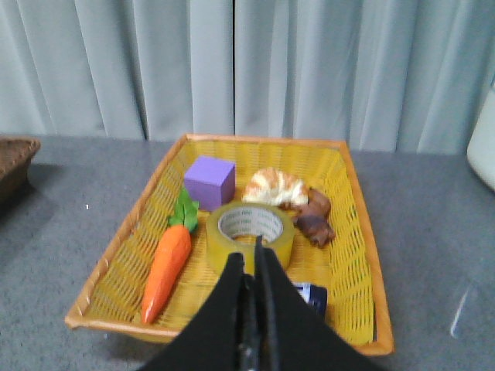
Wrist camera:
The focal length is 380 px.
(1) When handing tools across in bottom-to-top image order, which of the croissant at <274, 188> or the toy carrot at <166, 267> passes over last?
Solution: the croissant
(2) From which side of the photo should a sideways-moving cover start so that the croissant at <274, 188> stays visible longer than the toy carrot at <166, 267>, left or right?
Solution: left
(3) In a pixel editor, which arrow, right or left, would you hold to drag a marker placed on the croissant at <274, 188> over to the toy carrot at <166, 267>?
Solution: left
